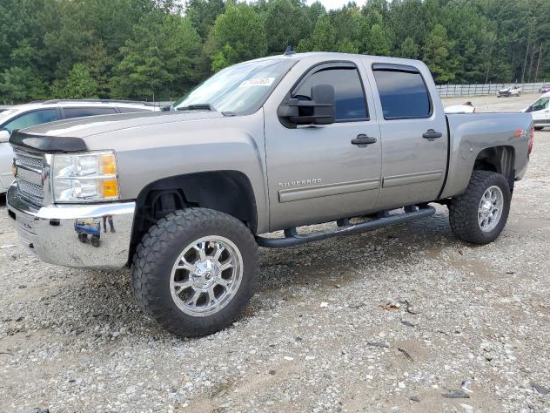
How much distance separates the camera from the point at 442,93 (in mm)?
69925

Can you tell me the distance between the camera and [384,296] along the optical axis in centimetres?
388

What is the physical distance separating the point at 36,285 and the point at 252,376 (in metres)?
2.53

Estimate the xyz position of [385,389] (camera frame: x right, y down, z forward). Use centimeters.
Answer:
(63, 105, 260)

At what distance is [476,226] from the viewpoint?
5.01 metres

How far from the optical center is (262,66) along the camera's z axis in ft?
12.9

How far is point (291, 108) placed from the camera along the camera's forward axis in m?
3.42

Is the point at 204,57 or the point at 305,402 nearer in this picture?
the point at 305,402

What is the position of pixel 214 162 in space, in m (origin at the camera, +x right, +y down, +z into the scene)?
(-0.41, -0.30, 3.10)

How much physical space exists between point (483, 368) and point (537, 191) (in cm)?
681

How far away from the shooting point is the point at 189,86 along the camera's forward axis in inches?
2578

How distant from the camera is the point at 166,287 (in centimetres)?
291

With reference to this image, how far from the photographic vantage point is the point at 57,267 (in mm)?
4554

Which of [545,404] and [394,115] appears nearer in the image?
[545,404]

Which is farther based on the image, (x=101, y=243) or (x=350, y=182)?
(x=350, y=182)

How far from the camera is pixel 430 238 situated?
18.3 ft

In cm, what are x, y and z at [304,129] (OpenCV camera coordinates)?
(23, -60, 353)

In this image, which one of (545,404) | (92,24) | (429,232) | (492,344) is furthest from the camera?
(92,24)

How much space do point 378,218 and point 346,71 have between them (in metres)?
1.43

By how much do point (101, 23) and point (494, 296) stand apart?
67304 millimetres

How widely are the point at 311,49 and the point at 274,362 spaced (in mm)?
75553

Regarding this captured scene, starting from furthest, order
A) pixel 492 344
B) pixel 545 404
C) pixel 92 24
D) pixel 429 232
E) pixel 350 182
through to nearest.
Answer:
pixel 92 24 > pixel 429 232 > pixel 350 182 > pixel 492 344 > pixel 545 404

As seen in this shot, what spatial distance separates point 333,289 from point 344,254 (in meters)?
1.02
